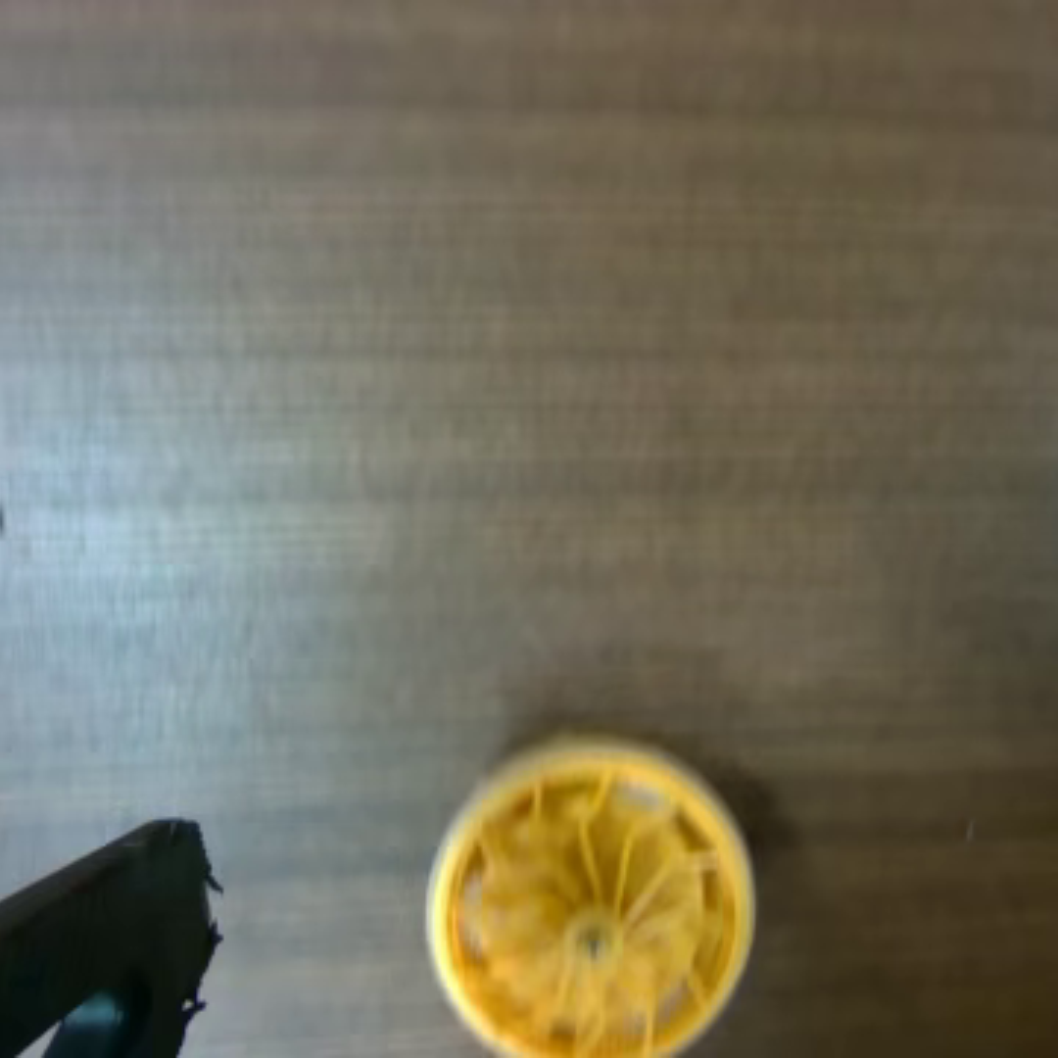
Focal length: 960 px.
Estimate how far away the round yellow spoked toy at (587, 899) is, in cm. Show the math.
Real size ≈ 5.1 cm
Endpoints: (427, 899), (753, 899)
Apparent size = 753 − 427 = 326 px
Depth = focal length × real size / apparent size = 960 × 5.1 / 326 = 15.0 cm
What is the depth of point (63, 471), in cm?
16.8
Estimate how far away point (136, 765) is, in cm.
16.7
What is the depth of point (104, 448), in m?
0.169
